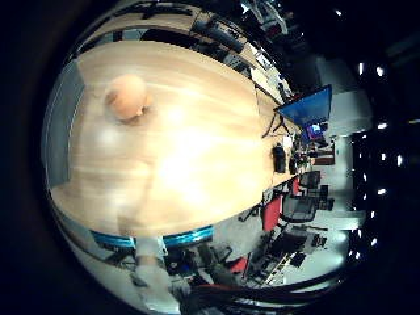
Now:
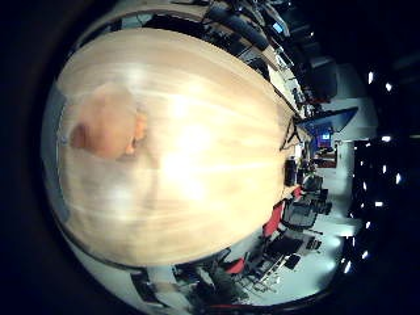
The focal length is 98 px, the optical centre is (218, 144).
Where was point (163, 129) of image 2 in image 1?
[160, 106]
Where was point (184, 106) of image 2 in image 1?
[175, 93]
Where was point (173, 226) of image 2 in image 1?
[162, 184]
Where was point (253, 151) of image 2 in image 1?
[233, 129]
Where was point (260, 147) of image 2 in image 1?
[239, 127]
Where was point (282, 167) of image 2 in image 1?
[270, 153]
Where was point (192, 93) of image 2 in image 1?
[181, 85]
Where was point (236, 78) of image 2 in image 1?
[216, 75]
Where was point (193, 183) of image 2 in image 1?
[180, 145]
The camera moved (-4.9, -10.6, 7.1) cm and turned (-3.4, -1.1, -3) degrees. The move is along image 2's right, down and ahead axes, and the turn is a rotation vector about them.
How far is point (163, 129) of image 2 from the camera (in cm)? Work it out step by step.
Match in image 1: (160, 106)
Lens distortion: too large to triangulate
Estimated depth: about 18.4 cm
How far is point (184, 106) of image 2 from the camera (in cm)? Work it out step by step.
Match in image 1: (175, 93)
Lens distortion: too large to triangulate
Estimated depth: about 20.9 cm
